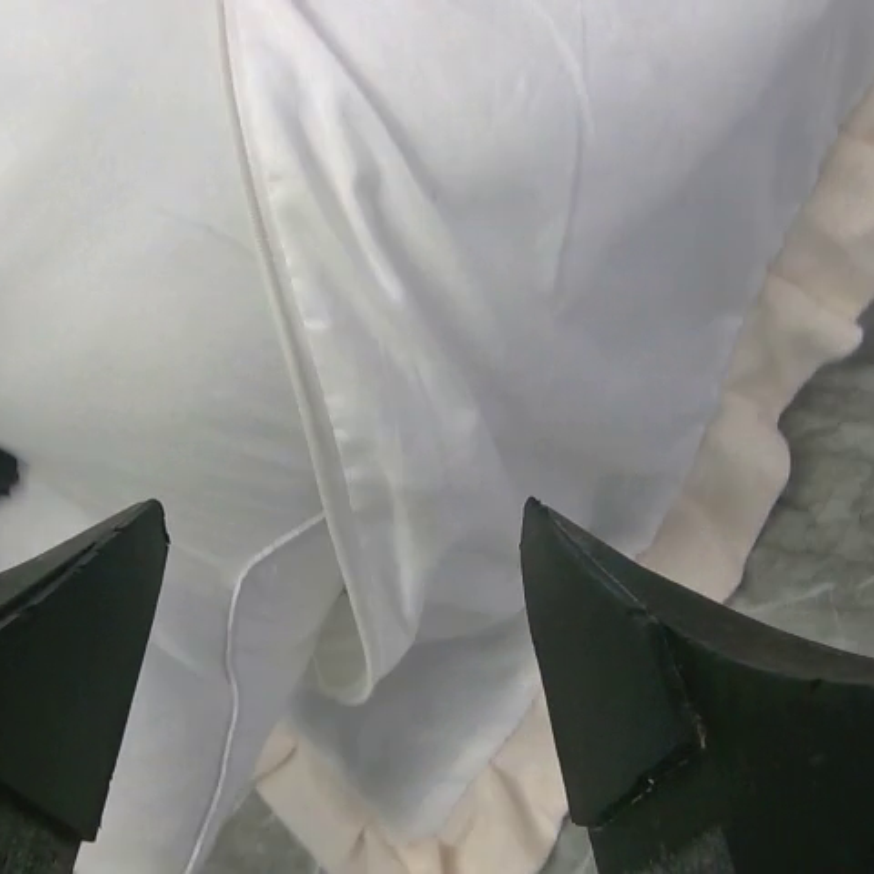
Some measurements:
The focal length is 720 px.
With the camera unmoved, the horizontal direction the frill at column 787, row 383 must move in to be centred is left.
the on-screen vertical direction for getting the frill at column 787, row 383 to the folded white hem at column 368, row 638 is down
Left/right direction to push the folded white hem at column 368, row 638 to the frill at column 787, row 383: right.
